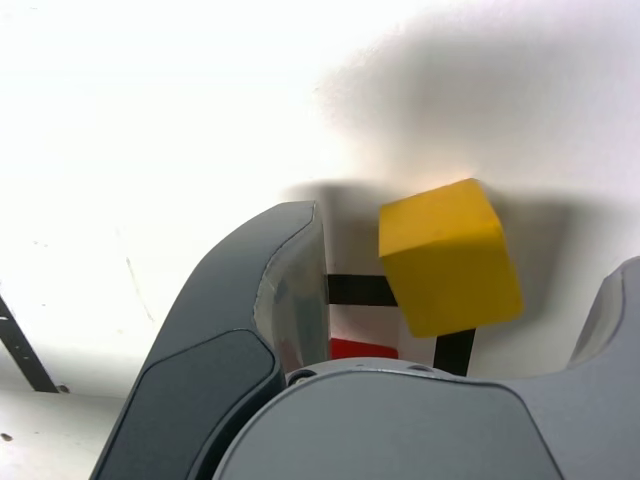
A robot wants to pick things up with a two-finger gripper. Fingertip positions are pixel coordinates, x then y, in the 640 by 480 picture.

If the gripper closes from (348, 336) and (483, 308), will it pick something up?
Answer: No

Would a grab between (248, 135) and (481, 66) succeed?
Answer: No

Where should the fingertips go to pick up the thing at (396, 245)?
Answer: [[367, 263], [524, 219]]

